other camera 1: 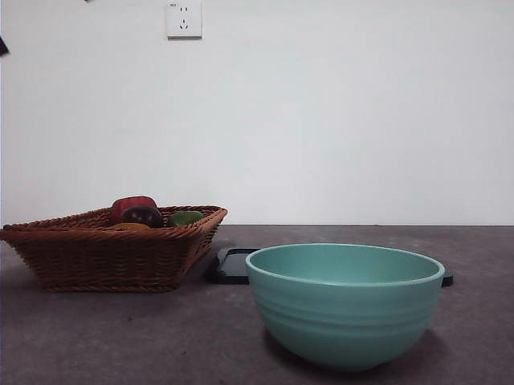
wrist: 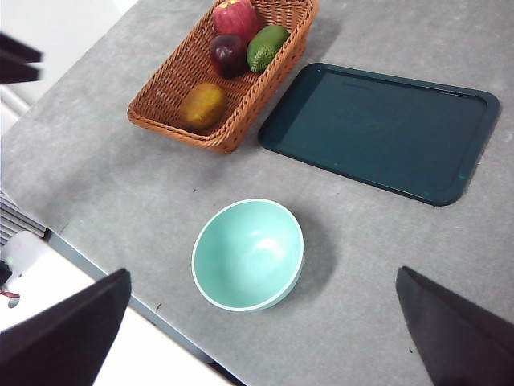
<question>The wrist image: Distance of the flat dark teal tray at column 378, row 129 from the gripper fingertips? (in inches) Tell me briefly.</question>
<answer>Close to 14.8 inches.</answer>
